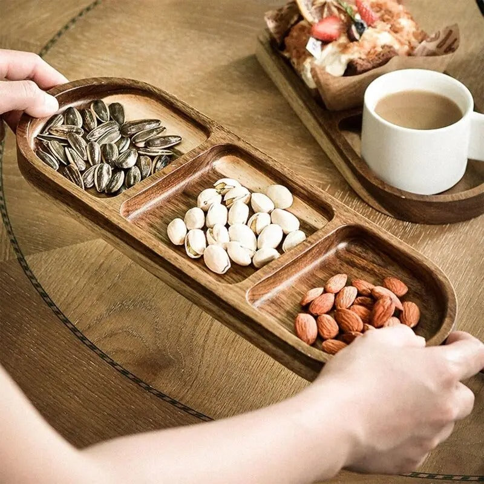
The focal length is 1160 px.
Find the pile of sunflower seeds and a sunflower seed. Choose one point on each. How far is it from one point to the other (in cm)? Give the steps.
Pile of sunflower seeds: pixel (104, 147), depth ≈ 80.7 cm
Sunflower seed: pixel (139, 126), depth ≈ 81.8 cm
Difference across the image ≈ 2.8 cm
Depth difference = 81.8 − 80.7 = 1.1 cm
Straight-line distance = √(difference across the image² + depth difference²) = √(2.8² + 1.1²) = 3.0 cm
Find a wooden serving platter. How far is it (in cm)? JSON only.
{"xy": [238, 287], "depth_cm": 69.4}
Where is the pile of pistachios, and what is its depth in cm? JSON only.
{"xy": [237, 226], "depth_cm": 74.3}
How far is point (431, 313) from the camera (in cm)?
69.7
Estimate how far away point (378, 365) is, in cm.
64.0
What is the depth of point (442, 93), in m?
0.809
